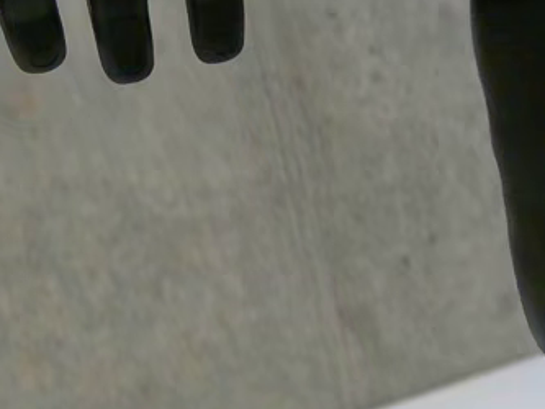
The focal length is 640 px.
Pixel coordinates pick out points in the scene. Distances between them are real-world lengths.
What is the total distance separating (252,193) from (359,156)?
0.401ft

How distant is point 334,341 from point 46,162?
0.35 m

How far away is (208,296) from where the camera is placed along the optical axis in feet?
2.13

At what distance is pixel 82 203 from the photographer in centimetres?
61.5

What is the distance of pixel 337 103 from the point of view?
684mm

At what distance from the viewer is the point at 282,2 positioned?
666mm

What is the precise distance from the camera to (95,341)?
619 millimetres

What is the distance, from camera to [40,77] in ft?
1.98

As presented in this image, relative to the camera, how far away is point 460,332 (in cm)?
72.9

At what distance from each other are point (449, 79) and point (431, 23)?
6.2cm

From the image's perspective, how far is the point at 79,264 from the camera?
0.61m

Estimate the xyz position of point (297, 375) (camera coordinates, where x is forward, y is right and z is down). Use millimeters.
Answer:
(677, 26, 183)

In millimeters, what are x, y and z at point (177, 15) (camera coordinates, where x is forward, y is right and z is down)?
(637, -93, -184)

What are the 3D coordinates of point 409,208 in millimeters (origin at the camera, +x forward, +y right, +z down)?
(709, 148, 5)

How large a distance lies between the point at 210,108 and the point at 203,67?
0.132 feet

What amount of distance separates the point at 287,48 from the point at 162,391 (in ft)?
1.22

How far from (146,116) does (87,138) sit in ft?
0.20

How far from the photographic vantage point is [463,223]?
2.385 ft
